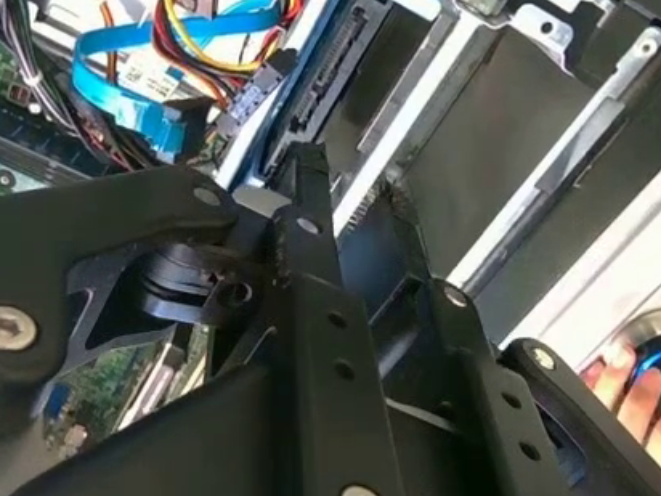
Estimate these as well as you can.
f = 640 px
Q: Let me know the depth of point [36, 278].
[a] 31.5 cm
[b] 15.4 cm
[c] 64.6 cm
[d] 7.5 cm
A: [d]
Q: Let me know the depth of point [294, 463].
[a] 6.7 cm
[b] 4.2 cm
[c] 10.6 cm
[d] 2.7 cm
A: [a]
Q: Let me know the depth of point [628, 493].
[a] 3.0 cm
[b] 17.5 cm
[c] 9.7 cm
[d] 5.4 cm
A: [c]
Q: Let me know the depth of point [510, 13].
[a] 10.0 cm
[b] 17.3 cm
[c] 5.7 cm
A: [b]
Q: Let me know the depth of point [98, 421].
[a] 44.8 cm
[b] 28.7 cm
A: [a]
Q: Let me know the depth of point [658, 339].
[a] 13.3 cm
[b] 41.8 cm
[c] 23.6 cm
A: [b]
